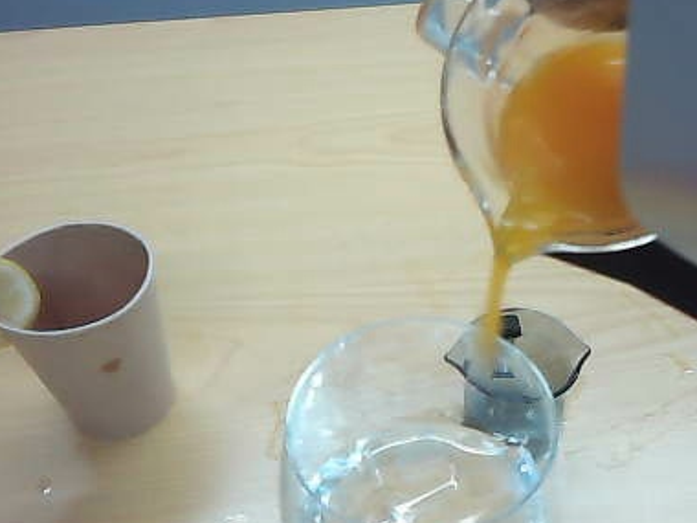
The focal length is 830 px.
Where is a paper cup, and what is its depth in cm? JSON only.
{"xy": [94, 344], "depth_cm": 37.0}
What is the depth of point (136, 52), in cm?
68.3
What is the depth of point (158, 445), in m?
0.431
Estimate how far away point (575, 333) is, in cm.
48.0
